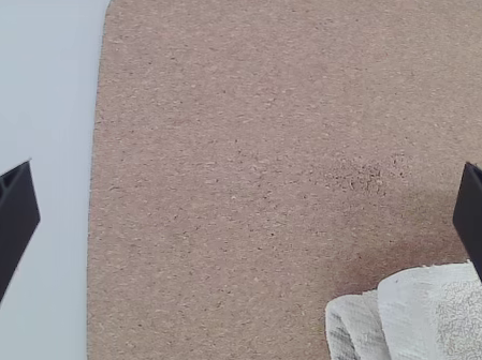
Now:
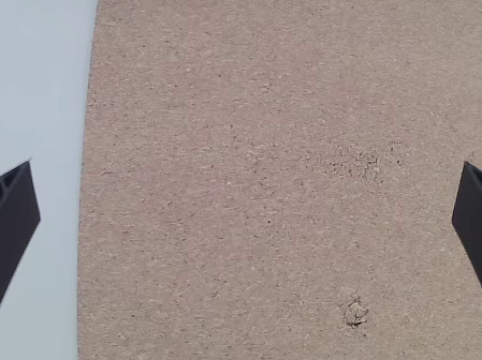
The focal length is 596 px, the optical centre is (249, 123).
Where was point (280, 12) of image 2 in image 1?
[285, 26]
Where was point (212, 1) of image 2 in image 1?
[217, 17]
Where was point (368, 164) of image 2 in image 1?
[371, 177]
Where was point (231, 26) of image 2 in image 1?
[236, 41]
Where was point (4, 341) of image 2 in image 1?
[17, 349]
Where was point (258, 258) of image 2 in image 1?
[261, 270]
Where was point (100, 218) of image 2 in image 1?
[108, 231]
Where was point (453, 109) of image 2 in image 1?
[457, 120]
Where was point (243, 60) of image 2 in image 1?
[247, 75]
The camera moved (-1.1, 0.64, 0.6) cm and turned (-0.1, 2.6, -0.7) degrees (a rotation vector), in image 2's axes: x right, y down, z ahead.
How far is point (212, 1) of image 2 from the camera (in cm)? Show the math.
Match in image 1: (217, 17)
Lens distortion: small
With the camera's turn undone = (217, 17) rotated by (0.1, -2.6, 0.7) degrees = (191, 15)
Shift in x = 191 − 212 = -21 px
Pixels from centre = 191 − 249 = -58 px
Depth = (focal length × move right − pixels from centre × move ahead) / shift = (596 × (-1.1) − (-58) × 0.6) / (-21) = (-655.6 − (-34.8)) / (-21) = -620.8 / (-21) = 29.6 cm
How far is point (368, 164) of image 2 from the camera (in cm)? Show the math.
Match in image 1: (371, 177)
Lens distortion: small
With the camera's turn undone = (371, 177) rotated by (0.1, -2.6, 0.7) degrees = (342, 177)
Shift in x = 342 − 368 = -26 px
Pixels from centre = 342 − 249 = 93 px
Depth = (focal length × move right − pixels from centre × move ahead) / shift = (596 × (-1.1) − 93 × 0.6) / (-26) = (-655.6 − 55.8) / (-26) = -711.4 / (-26) = 27.4 cm
